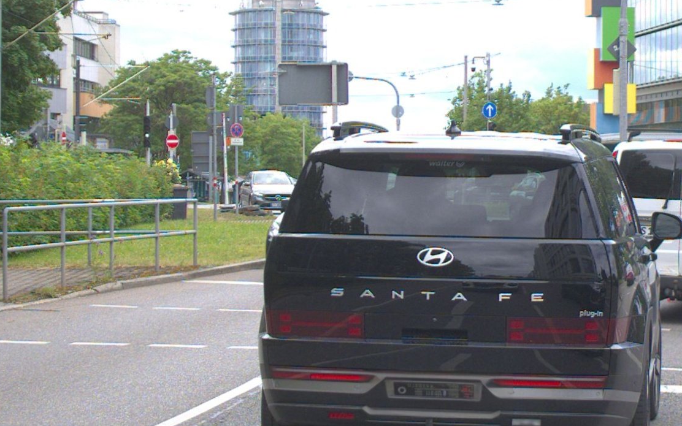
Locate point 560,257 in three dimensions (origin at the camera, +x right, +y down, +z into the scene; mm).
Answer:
(945, 191, 9049)

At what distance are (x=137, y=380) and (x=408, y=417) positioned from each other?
5947 mm

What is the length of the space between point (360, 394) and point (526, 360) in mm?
745

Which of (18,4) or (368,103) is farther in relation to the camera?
(18,4)

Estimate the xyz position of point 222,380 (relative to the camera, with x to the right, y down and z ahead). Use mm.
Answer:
(-841, 1179, 14965)

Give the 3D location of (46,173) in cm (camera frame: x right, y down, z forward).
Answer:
(-450, -61, 3227)

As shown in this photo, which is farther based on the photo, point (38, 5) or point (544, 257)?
point (38, 5)

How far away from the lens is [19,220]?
97.1 ft

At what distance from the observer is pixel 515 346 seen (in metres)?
9.03

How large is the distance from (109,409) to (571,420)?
188 inches

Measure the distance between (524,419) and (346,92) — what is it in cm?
3593

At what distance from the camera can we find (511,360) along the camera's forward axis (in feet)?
30.0

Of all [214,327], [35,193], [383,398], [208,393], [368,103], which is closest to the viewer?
[383,398]

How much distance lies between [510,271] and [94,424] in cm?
420

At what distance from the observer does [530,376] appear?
356 inches

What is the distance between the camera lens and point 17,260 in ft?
96.5

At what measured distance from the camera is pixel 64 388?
47.6 ft

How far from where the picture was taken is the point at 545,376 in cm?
905

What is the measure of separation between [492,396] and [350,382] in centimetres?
62

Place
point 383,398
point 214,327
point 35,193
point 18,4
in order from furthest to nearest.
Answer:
point 18,4 > point 35,193 > point 214,327 > point 383,398

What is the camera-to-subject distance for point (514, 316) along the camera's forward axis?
910 cm

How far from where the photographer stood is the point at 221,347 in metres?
17.7
